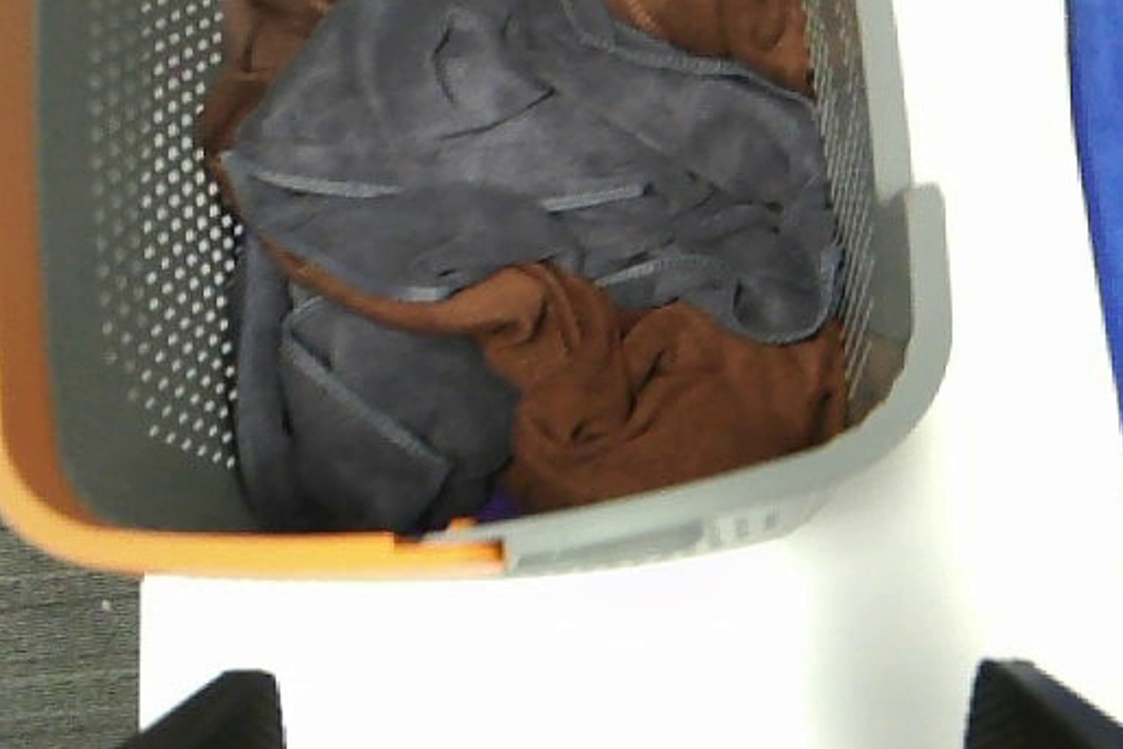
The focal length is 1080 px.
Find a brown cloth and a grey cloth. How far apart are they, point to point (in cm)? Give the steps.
Brown cloth: pixel (749, 22), depth ≈ 44.1 cm
Grey cloth: pixel (375, 428), depth ≈ 41.3 cm
Offset in the image plane ≈ 22.0 cm
Depth offset = 44.1 − 41.3 = 2.8 cm
Distance = √(offset in the image plane² + depth offset²) = √(22.0² + 2.8²) = 22.2 cm
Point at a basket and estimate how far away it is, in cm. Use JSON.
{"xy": [97, 237], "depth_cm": 35.8}
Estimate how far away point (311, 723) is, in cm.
46.1
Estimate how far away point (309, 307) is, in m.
0.441
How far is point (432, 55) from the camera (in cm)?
43.7
